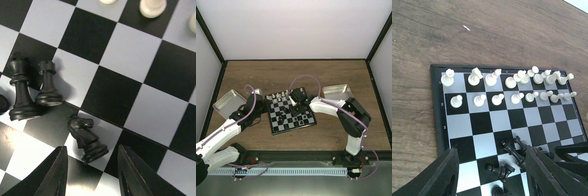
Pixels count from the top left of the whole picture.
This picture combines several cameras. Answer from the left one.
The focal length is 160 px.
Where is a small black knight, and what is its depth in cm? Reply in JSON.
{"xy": [84, 139], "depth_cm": 9.7}
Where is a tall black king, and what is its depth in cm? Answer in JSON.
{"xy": [21, 96], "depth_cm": 10.0}
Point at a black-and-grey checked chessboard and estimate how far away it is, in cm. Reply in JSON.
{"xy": [111, 53], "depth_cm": 10.7}
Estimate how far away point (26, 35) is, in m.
0.11
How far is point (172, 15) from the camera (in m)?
0.10
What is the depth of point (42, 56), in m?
0.11
